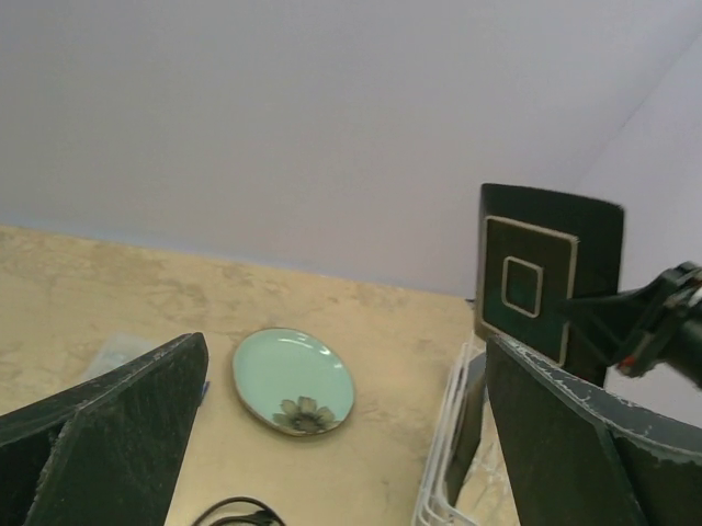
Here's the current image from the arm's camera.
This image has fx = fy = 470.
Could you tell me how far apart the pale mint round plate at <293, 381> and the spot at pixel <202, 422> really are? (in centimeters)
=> 15.7 centimetres
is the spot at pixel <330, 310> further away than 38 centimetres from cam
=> Yes
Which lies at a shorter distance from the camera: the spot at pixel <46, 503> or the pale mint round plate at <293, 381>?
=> The spot at pixel <46, 503>
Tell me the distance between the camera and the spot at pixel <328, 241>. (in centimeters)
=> 96.3 centimetres
